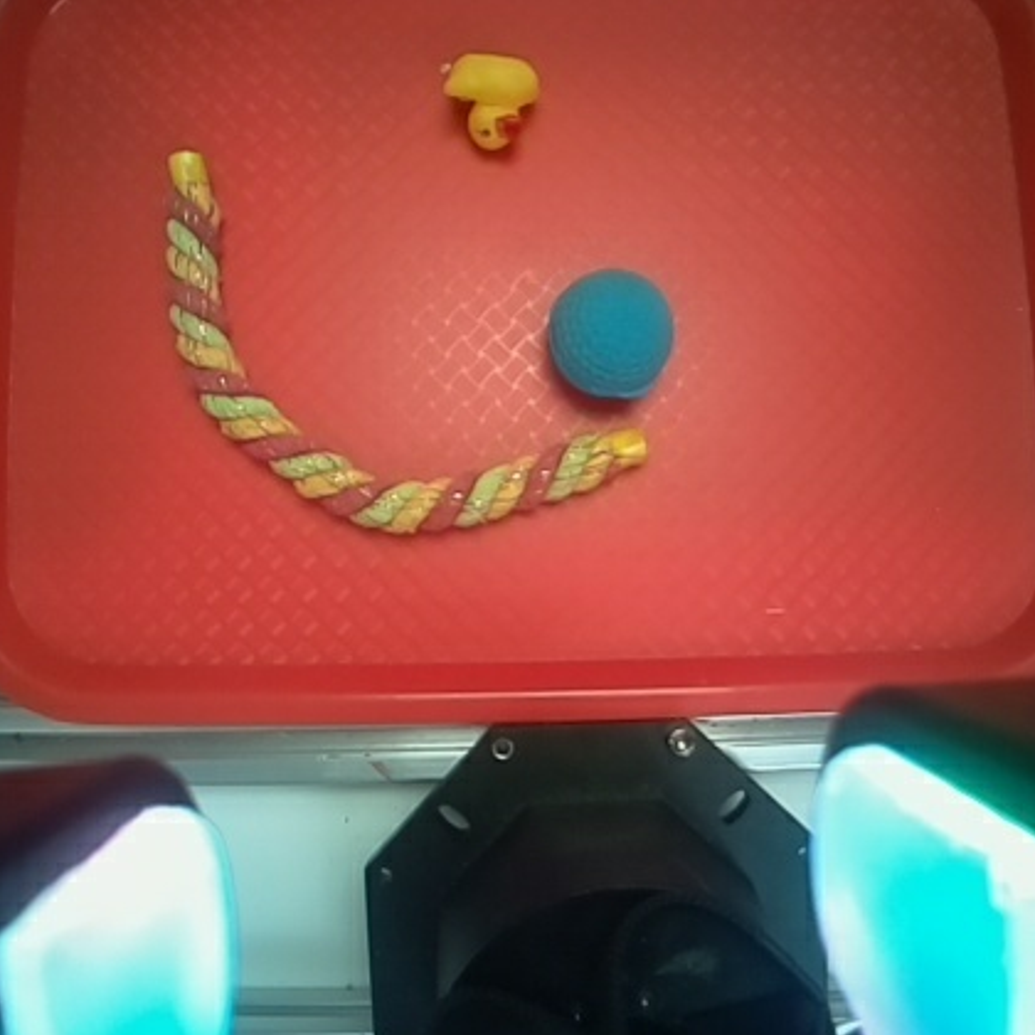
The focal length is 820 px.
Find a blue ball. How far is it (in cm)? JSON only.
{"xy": [609, 331], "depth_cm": 25.5}
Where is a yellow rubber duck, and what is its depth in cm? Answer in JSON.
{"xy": [491, 99], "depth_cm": 27.0}
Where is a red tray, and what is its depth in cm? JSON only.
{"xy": [866, 533], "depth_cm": 28.3}
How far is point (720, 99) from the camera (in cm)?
29.2
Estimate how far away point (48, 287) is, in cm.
28.2
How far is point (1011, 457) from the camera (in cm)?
28.7
